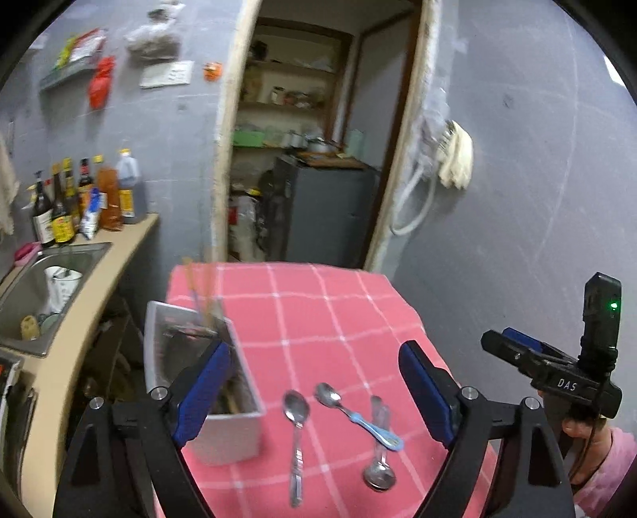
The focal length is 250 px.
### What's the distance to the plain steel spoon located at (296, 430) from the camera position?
26.9 cm

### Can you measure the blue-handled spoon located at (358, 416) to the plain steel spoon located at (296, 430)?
8.7 cm

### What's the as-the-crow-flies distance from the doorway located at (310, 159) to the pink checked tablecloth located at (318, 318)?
104.4 cm

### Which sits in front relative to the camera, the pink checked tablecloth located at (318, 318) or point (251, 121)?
the pink checked tablecloth located at (318, 318)

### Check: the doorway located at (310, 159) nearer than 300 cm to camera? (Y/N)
Y

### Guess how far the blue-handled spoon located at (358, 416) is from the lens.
29.5 cm

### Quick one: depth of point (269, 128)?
173.5 cm

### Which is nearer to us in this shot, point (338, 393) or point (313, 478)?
point (313, 478)

